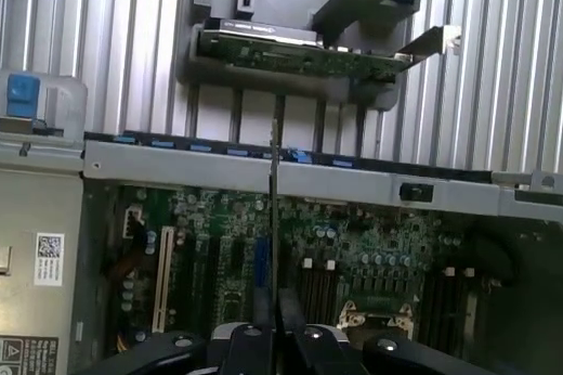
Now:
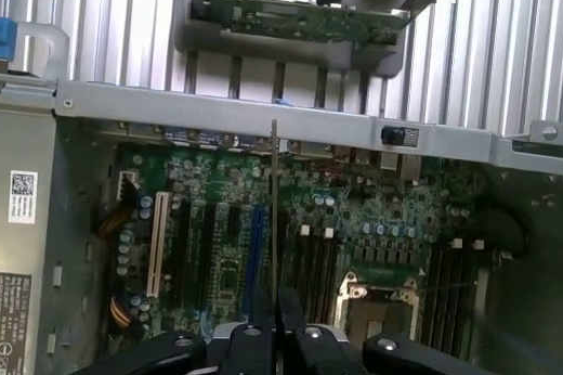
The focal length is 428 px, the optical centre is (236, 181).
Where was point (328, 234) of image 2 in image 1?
[330, 267]
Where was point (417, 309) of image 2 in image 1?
[411, 334]
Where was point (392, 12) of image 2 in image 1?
[395, 56]
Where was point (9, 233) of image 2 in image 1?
[35, 296]
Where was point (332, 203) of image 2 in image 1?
[333, 235]
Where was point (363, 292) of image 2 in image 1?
[361, 319]
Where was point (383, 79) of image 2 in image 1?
[379, 112]
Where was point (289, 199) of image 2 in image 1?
[290, 232]
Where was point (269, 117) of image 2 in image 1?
[295, 177]
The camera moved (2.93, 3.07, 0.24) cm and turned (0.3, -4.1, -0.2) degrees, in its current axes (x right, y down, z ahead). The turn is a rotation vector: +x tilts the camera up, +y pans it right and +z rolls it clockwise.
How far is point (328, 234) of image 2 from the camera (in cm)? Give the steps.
Match in image 1: (330, 267)
Lens distortion: small
Without the rotation = (330, 267) rotated by (-0.3, 4.1, 0.2) degrees = (362, 271)
Shift in y = 271 - 234 = 37 px
Pixels from centre = 271 - 181 = 90 px
Depth = (focal length * move down - pixels from centre * move ahead) / shift = (428 * 3.07 - 90 * 0.24) / 37 = (1313.96 - 21.6) / 37 = 1292.36 / 37 = 34.9 cm
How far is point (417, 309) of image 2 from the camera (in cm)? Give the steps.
Match in image 1: (411, 334)
Lens distortion: small
Without the rotation = (411, 334) rotated by (-0.3, 4.1, 0.2) degrees = (448, 342)
Shift in y = 342 - 309 = 33 px
Pixels from centre = 342 - 181 = 161 px
Depth = (focal length * move down - pixels from centre * move ahead) / shift = (428 * 3.07 - 161 * 0.24) / 33 = (1313.96 - 38.64) / 33 = 1275.32 / 33 = 38.6 cm
